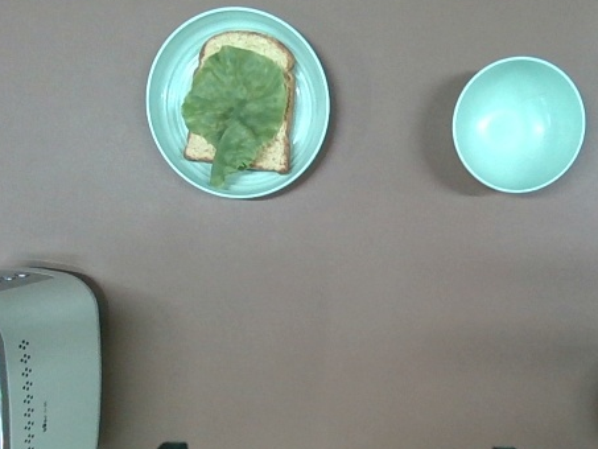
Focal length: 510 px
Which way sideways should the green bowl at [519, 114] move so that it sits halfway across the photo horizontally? Left.
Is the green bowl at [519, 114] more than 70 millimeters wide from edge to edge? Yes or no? Yes.
